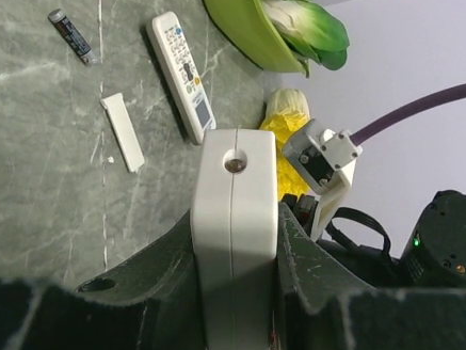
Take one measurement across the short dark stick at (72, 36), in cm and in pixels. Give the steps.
Real span ~ 4.4 cm
Opposite edges: (52, 11), (93, 63)
Span in the image = sqrt((93 - 52)**2 + (63 - 11)**2) = 66 px
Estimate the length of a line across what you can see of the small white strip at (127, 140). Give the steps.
Real span ~ 6.2 cm
Opposite edges: (110, 96), (138, 168)
Span in the image = sqrt((138 - 110)**2 + (168 - 96)**2) = 77 px
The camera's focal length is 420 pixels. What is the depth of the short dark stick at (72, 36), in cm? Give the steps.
Distance from the camera = focal length * real span / span in the image = 420 * 4.4 / 66 = 28.0 cm
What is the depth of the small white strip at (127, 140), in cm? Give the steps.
Distance from the camera = focal length * real span / span in the image = 420 * 6.2 / 77 = 33.8 cm
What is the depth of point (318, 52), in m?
0.65
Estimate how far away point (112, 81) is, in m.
0.34
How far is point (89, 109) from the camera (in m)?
0.30
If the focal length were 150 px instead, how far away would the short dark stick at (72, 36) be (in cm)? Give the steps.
Distance from the camera = focal length * real span / span in the image = 150 * 4.4 / 66 = 10.0 cm
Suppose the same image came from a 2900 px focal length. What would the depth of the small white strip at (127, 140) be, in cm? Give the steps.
Distance from the camera = focal length * real span / span in the image = 2900 * 6.2 / 77 = 233.5 cm
